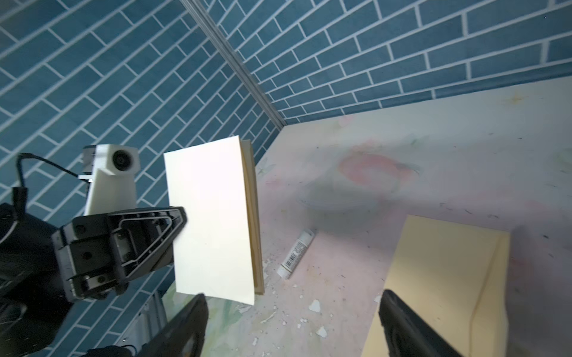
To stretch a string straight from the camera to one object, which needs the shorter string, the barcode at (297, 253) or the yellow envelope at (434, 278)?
The yellow envelope.

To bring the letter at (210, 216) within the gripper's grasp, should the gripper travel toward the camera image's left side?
Yes.

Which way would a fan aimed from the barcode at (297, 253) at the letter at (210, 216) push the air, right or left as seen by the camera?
Left.

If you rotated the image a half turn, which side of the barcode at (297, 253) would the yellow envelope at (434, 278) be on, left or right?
Left.

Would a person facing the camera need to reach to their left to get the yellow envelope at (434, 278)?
Yes.

